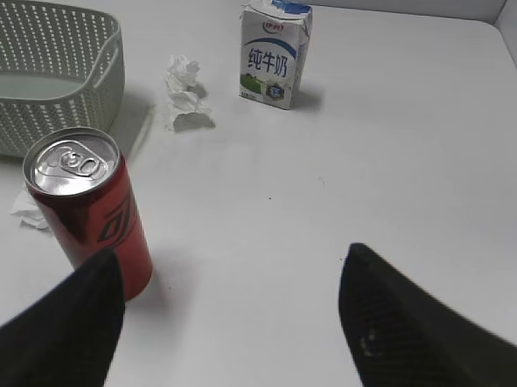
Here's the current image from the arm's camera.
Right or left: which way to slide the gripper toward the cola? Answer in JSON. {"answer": "left"}
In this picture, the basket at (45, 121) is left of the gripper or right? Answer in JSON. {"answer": "left"}
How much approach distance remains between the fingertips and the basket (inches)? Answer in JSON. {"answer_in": 10.5}
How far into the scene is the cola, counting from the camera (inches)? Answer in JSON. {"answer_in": 9.6}
